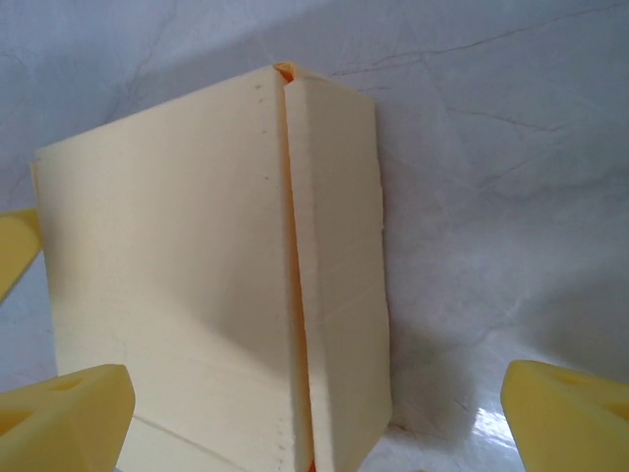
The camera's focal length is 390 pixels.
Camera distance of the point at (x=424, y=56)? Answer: 0.108 meters
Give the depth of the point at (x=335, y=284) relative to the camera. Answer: 0.096 meters
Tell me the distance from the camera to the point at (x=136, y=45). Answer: 0.182 meters
